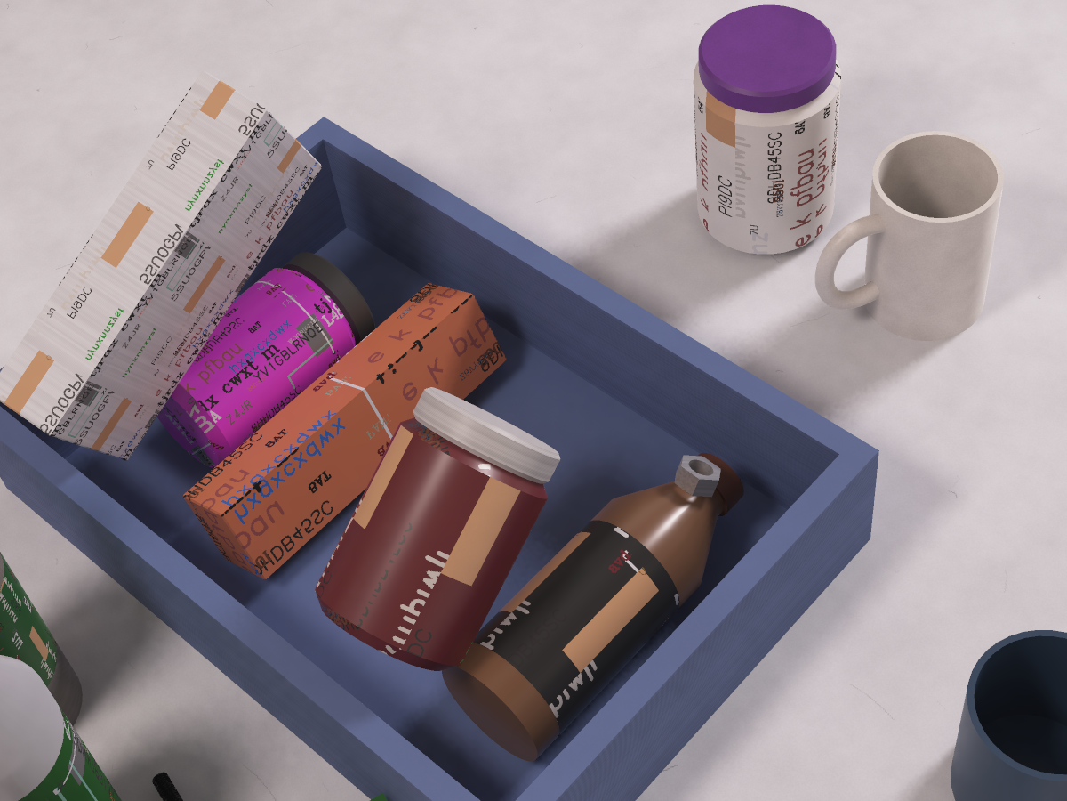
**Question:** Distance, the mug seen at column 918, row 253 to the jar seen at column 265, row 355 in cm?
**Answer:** Best guess: 34.0 cm.

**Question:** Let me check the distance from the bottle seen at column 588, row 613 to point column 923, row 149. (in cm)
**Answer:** Looks like 31.7 cm.

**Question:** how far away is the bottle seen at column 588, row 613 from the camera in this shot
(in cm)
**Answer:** Depth: 79.0 cm.

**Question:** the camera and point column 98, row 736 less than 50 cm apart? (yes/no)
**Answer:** No

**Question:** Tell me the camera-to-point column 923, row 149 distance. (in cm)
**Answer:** Close to 91.6 cm.

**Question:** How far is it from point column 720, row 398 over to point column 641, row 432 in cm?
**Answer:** It comes to 7.6 cm.

